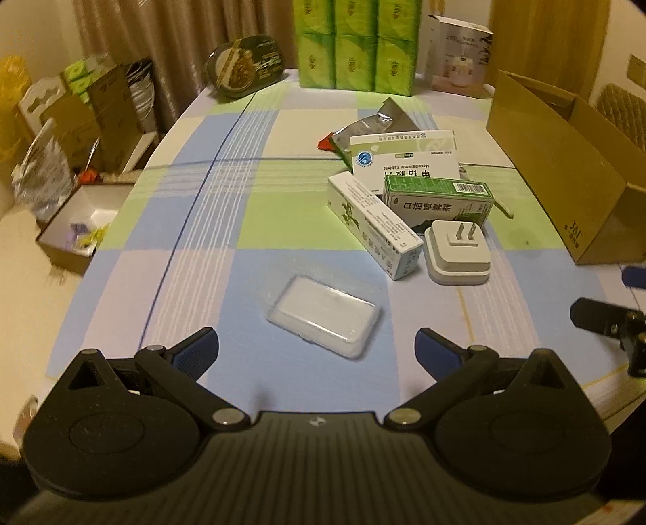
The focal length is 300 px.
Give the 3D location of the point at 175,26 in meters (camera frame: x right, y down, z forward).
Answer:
(-0.733, -1.191, 1.079)

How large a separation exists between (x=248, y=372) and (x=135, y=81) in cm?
147.0

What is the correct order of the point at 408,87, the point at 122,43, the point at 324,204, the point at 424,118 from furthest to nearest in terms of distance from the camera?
1. the point at 122,43
2. the point at 408,87
3. the point at 424,118
4. the point at 324,204

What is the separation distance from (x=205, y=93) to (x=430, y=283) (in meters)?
0.644

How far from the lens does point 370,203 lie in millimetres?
284

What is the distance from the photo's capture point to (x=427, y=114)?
50.7cm

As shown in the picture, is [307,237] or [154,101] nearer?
[307,237]

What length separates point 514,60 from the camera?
1.970ft

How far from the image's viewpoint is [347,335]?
0.778 feet

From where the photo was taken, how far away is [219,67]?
49.5 cm

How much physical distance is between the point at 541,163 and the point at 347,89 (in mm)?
423

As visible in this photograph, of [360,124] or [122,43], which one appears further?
[122,43]

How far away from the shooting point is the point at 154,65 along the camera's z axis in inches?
46.75

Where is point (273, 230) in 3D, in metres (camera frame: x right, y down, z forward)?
(-0.047, -0.029, 0.320)

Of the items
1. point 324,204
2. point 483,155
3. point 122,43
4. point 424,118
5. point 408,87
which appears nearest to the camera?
point 324,204

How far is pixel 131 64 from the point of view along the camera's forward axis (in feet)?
3.422

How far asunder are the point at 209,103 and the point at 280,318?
0.527 meters

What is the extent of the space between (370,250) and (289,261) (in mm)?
79

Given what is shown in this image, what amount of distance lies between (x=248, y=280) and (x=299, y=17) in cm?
53.0

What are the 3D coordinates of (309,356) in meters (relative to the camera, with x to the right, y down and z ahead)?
(-0.007, 0.078, 0.228)

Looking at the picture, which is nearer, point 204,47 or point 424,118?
point 424,118

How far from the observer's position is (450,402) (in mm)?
64

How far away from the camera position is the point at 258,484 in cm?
4.1
